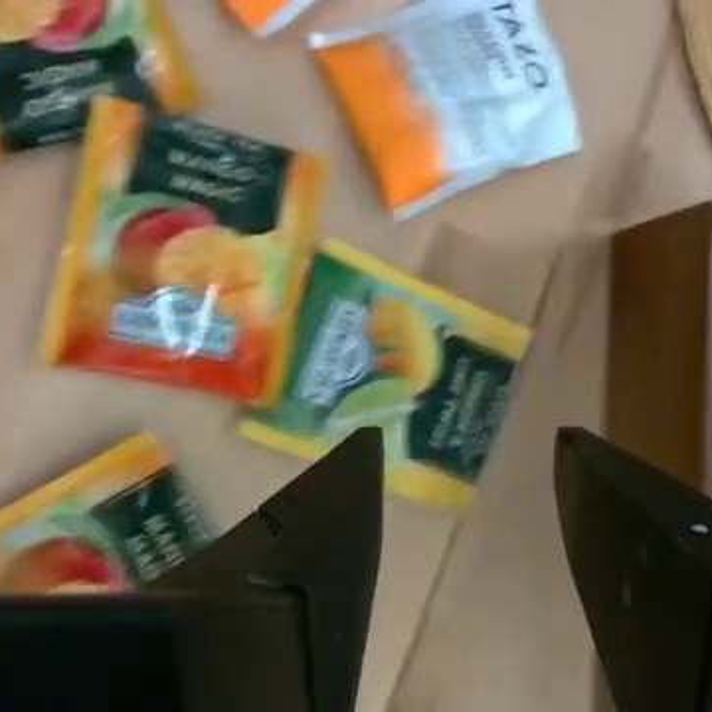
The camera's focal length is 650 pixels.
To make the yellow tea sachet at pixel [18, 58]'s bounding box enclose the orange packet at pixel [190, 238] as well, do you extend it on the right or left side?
right
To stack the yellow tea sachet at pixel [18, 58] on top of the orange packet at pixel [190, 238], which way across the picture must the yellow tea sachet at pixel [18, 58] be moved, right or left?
right
